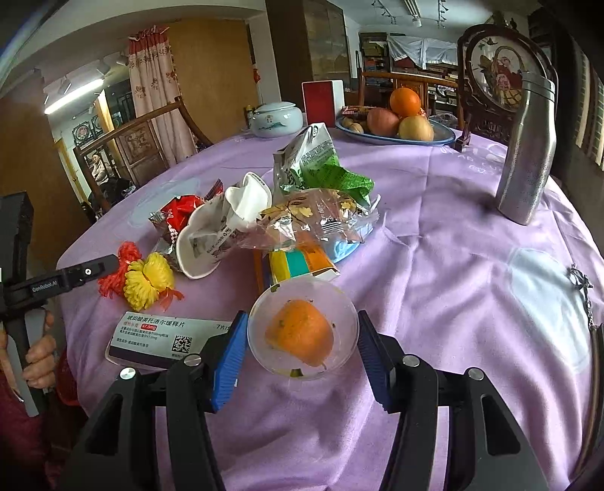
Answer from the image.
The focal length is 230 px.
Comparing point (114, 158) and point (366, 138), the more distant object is point (114, 158).
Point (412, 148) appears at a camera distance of 15.0 inches.
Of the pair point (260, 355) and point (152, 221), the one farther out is point (152, 221).
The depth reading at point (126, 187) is 106.3 inches.
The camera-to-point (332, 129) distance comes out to 21.7 inches.
